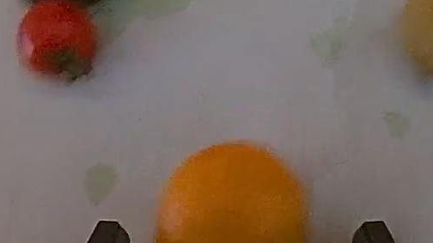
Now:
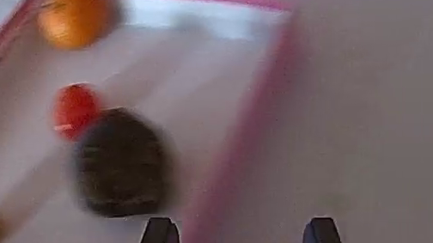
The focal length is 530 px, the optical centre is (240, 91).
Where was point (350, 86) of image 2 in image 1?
out of view
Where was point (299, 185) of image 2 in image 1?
out of view
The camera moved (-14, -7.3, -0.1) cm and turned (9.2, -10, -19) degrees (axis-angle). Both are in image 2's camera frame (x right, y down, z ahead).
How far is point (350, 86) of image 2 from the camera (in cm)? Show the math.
In image 1: out of view, so can't triangulate
Depth ≈ 26.3 cm
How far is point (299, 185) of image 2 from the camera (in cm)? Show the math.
In image 1: out of view, so can't triangulate
Depth ≈ 23.6 cm
